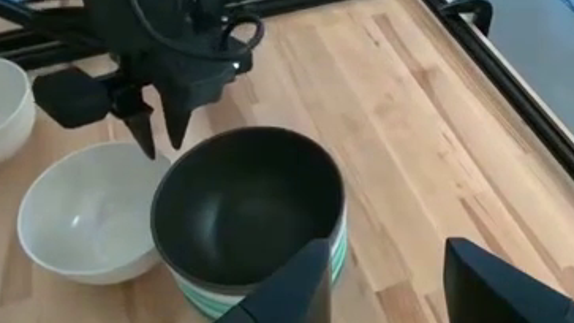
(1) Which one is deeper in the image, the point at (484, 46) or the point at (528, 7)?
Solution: the point at (528, 7)
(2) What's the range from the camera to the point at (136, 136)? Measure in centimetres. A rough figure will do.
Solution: 49 cm
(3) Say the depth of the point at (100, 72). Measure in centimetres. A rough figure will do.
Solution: 75 cm
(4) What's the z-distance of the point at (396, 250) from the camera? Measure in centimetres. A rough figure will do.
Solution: 54 cm
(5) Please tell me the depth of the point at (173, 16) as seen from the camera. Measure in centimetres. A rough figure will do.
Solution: 37 cm
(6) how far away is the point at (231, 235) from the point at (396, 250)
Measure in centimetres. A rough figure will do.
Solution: 18 cm
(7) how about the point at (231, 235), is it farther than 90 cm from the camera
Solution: no
